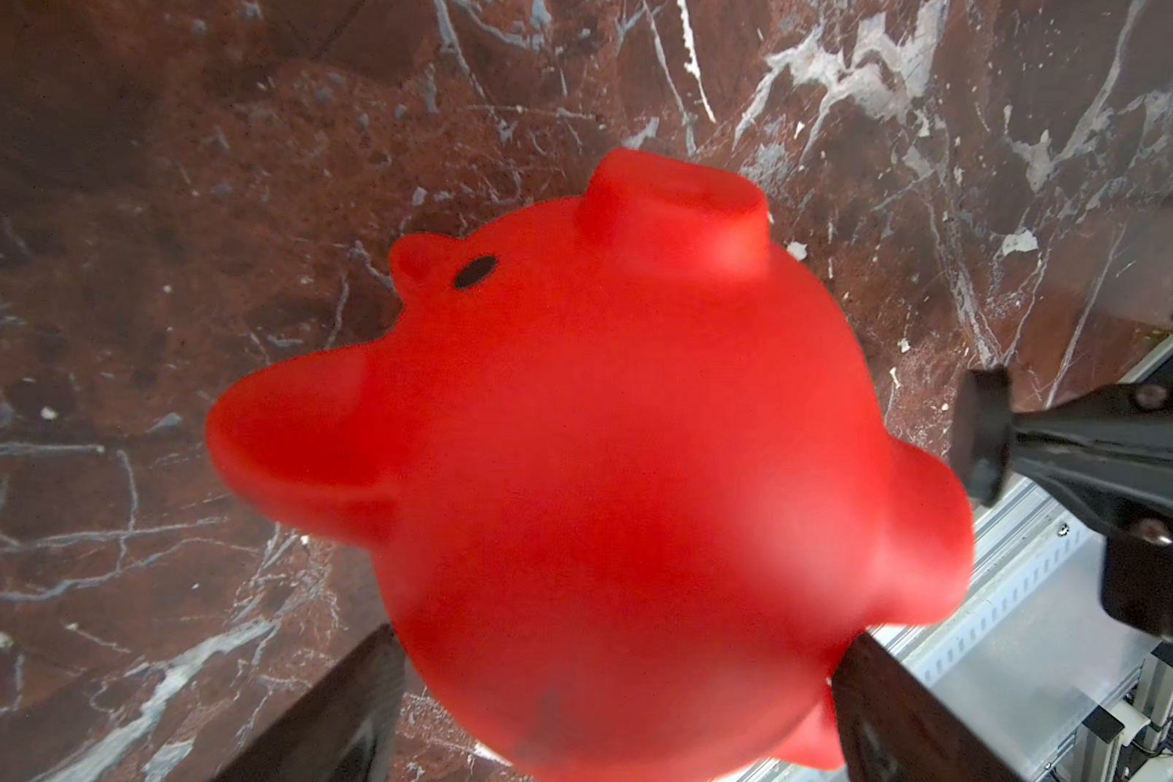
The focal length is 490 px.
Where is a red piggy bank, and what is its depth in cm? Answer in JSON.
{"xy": [629, 494], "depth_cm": 6.9}
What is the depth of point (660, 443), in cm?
6.9
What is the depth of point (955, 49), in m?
0.175
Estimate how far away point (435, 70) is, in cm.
11.7
